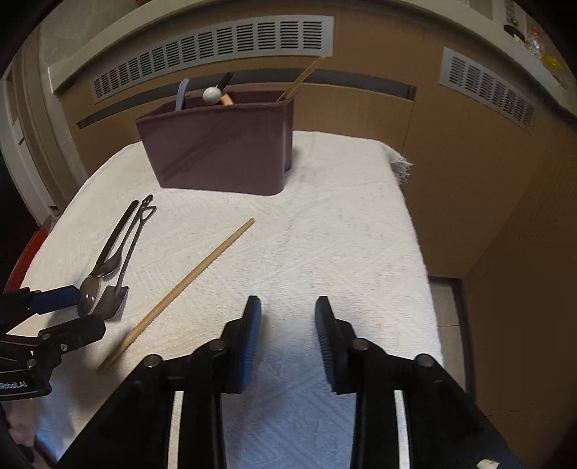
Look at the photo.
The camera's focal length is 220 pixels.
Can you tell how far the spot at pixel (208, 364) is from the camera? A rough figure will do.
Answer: 7 cm
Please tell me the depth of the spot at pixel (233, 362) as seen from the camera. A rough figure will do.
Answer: 7 cm
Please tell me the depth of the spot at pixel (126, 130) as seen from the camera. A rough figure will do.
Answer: 40 cm
